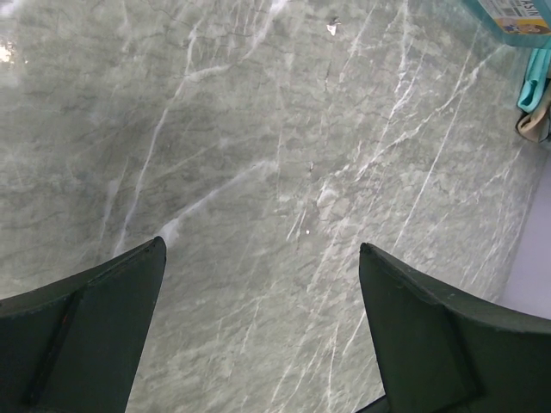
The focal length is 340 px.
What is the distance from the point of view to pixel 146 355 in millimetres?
228

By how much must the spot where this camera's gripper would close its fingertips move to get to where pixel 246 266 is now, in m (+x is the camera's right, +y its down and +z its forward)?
(-0.015, 0.027, 0.110)

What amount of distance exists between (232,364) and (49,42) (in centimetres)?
25.0

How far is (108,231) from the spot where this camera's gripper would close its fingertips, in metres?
0.098

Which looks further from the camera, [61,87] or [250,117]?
[250,117]

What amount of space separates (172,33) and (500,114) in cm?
45.4

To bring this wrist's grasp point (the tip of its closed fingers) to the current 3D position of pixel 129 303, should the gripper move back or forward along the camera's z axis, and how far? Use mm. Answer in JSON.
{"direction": "back", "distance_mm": 35}

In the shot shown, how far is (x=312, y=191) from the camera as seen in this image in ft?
0.917

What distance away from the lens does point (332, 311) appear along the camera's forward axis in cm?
34.2

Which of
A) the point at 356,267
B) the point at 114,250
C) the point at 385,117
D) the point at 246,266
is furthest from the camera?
the point at 356,267

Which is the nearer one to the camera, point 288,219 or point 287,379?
point 288,219

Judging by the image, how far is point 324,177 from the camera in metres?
0.283

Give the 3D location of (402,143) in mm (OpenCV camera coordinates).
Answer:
(128, -65, 336)

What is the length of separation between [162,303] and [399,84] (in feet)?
0.901

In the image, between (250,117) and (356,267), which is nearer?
(250,117)

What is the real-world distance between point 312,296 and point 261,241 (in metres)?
0.091

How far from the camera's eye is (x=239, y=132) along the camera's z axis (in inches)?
8.84

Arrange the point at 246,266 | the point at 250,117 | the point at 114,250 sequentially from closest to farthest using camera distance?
the point at 114,250
the point at 250,117
the point at 246,266

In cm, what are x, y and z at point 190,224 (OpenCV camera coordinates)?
(-5.5, 1.1, 22.1)

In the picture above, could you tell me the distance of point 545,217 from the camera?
0.651 metres

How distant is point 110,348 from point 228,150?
5.82 inches

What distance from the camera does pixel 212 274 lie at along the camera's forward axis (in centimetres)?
24.2

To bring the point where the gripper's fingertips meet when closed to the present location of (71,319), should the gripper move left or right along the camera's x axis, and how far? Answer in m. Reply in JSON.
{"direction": "left", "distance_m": 0.044}

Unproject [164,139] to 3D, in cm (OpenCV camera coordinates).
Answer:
(-6.4, -4.0, 19.7)

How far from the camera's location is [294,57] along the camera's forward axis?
234mm

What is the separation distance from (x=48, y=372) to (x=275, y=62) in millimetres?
210

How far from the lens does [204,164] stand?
0.216 meters
